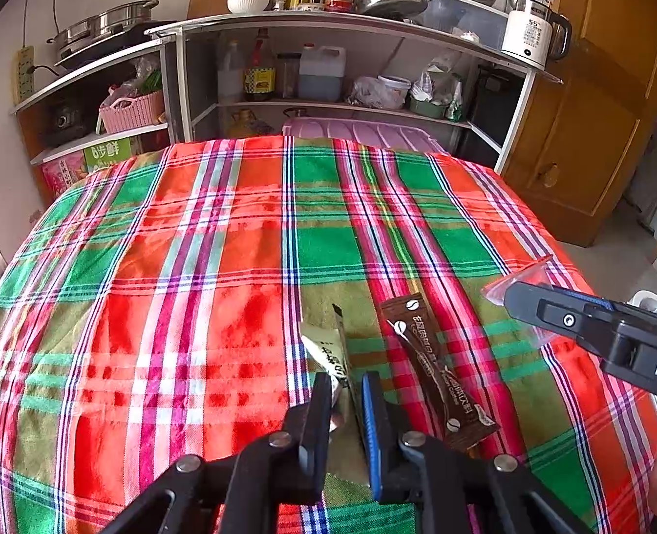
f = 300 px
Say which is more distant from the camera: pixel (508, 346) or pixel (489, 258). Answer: Pixel (489, 258), by depth.
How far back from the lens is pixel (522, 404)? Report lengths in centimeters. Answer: Approximately 12.7 centimeters.
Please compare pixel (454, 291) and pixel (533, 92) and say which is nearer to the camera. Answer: Pretty sure it's pixel (454, 291).
